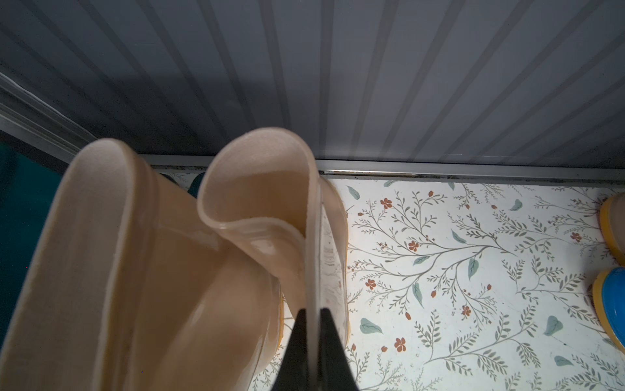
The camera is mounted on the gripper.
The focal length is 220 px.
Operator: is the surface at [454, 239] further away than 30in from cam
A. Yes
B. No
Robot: B
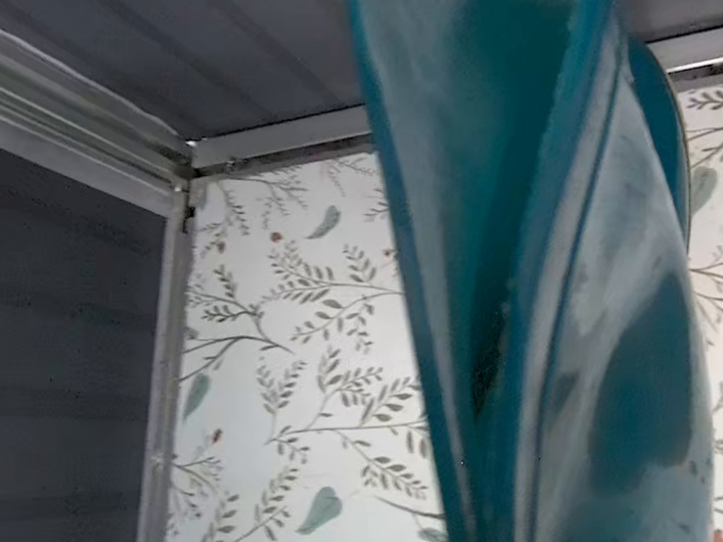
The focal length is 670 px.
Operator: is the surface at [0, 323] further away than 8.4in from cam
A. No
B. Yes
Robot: B
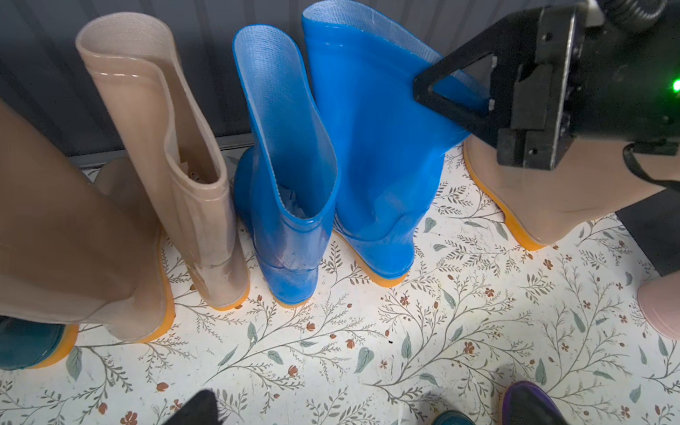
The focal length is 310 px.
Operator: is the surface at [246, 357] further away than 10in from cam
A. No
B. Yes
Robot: B
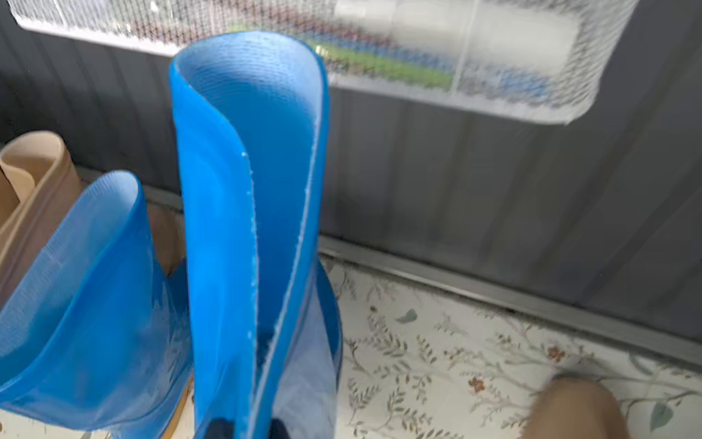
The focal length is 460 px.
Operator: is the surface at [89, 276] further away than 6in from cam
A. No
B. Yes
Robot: B
